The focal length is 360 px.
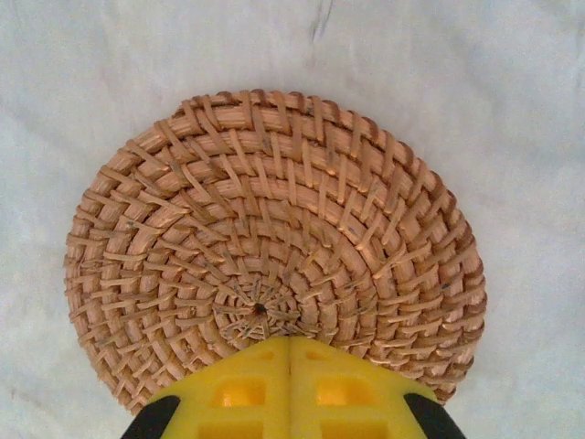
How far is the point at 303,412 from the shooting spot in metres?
0.06

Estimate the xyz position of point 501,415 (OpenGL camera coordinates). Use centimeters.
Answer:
(6.0, -5.5, -10.0)

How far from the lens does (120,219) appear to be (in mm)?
81

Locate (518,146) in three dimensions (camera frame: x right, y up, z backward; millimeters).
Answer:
(51, 16, -79)

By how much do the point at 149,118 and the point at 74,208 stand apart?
32 millimetres

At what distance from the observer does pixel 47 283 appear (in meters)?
0.10

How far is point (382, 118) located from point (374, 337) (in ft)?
0.17

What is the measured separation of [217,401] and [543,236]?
0.08 metres

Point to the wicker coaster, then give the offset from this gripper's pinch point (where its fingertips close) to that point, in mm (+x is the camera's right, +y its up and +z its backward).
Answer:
[274, 247], offset (-4, 29, 10)

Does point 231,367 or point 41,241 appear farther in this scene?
point 41,241

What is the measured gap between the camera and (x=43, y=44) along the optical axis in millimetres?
81

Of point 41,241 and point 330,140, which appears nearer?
point 330,140

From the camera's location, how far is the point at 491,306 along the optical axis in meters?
0.09

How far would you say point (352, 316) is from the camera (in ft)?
0.27

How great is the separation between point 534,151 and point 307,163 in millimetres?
51

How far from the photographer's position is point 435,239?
7.8 cm

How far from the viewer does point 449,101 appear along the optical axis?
77 mm
